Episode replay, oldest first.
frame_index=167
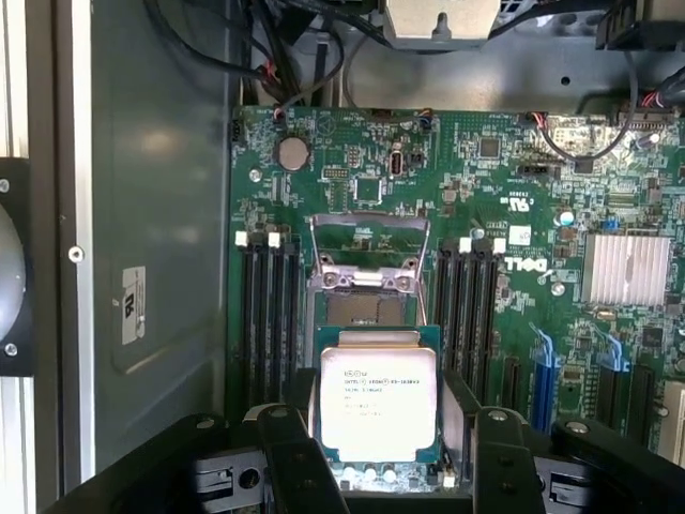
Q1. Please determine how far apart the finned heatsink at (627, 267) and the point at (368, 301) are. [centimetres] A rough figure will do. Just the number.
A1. 16

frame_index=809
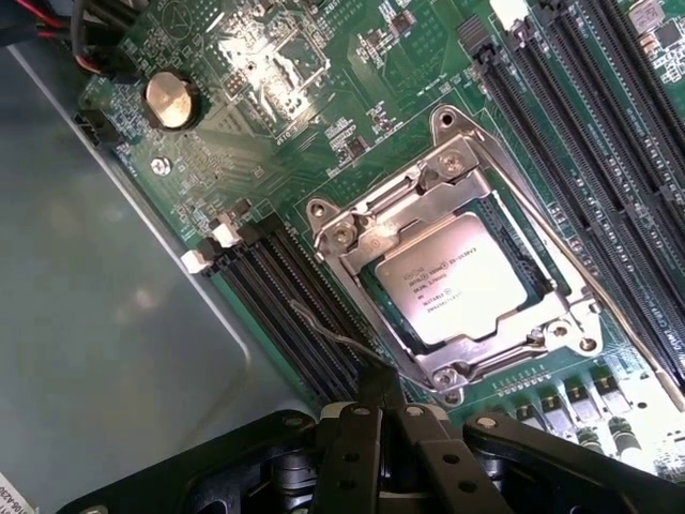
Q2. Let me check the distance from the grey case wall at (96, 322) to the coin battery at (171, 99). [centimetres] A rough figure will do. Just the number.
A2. 8

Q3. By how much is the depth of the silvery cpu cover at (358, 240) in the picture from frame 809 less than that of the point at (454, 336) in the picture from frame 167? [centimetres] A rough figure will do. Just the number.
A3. 11

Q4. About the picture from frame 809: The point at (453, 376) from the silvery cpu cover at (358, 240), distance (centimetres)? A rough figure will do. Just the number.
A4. 6

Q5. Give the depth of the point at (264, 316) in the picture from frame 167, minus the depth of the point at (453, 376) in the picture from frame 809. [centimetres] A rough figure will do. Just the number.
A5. 11

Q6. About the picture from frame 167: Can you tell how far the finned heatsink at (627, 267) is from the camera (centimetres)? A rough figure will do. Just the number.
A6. 25

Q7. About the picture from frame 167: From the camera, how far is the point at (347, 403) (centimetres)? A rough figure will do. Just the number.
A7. 14

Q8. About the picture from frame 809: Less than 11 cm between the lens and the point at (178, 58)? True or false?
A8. False

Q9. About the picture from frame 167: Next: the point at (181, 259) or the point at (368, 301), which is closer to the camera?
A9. point at (181, 259)

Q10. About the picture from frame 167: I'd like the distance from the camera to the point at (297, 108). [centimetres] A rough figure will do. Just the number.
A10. 26

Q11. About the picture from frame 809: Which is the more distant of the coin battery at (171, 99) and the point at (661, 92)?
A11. coin battery at (171, 99)

